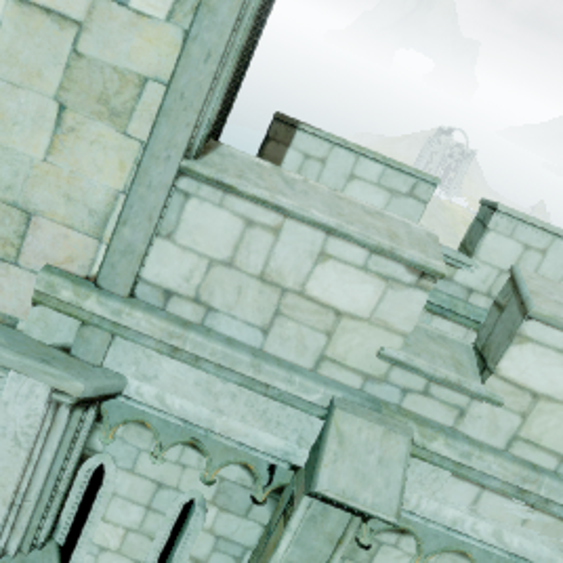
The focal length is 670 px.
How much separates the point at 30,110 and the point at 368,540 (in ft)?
15.5

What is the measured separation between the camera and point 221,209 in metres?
5.16

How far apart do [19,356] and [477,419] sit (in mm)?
3700

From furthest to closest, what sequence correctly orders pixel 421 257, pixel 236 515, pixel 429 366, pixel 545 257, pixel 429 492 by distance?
pixel 545 257, pixel 236 515, pixel 429 492, pixel 429 366, pixel 421 257

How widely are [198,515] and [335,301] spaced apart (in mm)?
2524

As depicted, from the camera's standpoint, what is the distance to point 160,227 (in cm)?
522

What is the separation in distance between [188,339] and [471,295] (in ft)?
16.0

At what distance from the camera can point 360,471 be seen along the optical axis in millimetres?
5285

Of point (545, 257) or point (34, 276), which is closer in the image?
point (34, 276)

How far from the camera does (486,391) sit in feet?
18.7

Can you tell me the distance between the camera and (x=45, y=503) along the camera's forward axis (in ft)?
20.3

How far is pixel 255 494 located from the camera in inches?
251

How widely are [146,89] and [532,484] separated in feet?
14.2

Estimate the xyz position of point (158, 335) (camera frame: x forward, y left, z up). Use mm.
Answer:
(5388, 987, -394)

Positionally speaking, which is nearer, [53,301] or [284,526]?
[53,301]

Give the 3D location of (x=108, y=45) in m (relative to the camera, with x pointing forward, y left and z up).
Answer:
(4.66, 1.28, 1.74)

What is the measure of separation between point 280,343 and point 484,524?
2330 mm

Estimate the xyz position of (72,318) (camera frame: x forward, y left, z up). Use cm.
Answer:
(552, 173, -28)

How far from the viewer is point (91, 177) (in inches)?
199

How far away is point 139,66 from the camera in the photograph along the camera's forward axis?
472 centimetres

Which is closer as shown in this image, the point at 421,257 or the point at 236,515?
the point at 421,257

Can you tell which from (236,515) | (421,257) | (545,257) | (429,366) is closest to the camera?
(421,257)

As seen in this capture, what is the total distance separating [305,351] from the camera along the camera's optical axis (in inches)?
221
